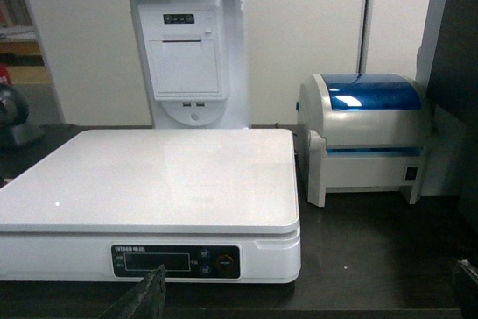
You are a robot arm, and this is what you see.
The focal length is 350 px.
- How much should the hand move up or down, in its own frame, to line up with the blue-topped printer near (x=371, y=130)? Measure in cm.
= 8.8 down
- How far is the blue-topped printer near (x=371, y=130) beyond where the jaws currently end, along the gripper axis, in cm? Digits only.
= 38.6
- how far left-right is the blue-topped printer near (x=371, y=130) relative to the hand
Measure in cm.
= 11.8 to the right
